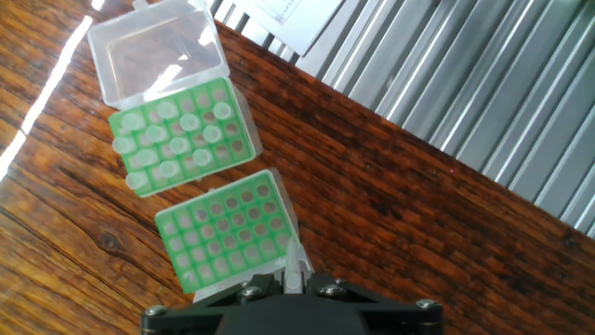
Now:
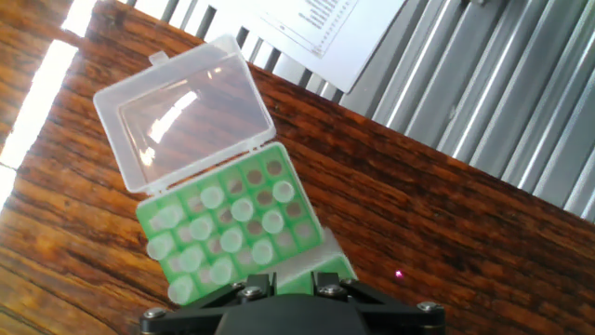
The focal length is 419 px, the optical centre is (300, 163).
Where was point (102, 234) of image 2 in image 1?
[89, 156]
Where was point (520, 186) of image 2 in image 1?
[442, 149]
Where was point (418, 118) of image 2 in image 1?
[360, 84]
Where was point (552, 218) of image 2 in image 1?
[469, 178]
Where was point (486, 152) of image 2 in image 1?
[415, 117]
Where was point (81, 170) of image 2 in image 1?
[76, 101]
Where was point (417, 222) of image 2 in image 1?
[352, 171]
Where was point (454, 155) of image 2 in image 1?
[387, 117]
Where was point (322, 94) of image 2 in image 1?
[281, 55]
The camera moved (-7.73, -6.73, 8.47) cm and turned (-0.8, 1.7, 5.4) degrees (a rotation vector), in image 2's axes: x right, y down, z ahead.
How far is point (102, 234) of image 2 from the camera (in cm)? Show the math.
Match in image 1: (89, 156)
Lens distortion: small
Corrected for the turn = (89, 156) rotated by (0.8, -1.7, -5.4) degrees = (73, 171)
Parallax in y = 171 - 234 = -63 px
Pixels from centre = 171 - 163 = 8 px
Depth = (focal length * move down - pixels from centre * move ahead) / parallax = (419 * (-6.73) - 8 * 8.47) / (-63) = (-2819.87 - 67.76) / (-63) = -2887.63 / (-63) = 45.8 cm
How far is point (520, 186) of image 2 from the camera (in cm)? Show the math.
Match in image 1: (442, 149)
Lens distortion: small
Corrected for the turn = (442, 149) rotated by (0.8, -1.7, -5.4) degrees = (426, 131)
Parallax in x = 426 - 520 = -94 px
Pixels from centre = 426 - 300 = 126 px
Depth = (focal length * move right - pixels from centre * move ahead) / parallax = (419 * (-7.73) - 126 * 8.47) / (-94) = (-3238.87 - 1067.22) / (-94) = -4306.09 / (-94) = 45.8 cm
